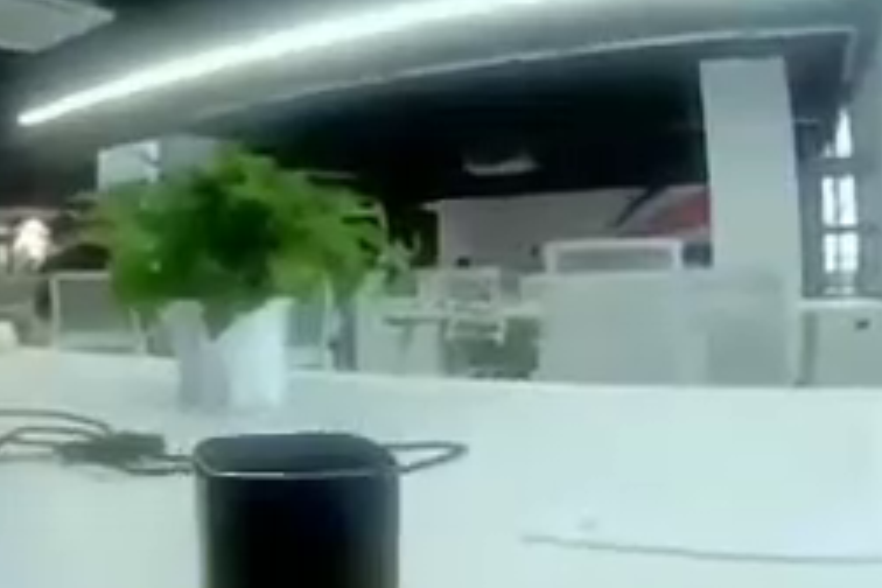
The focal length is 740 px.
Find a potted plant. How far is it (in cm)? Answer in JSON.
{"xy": [215, 246], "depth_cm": 82.5}
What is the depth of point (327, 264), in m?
0.84
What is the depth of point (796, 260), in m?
4.36
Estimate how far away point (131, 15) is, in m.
4.09
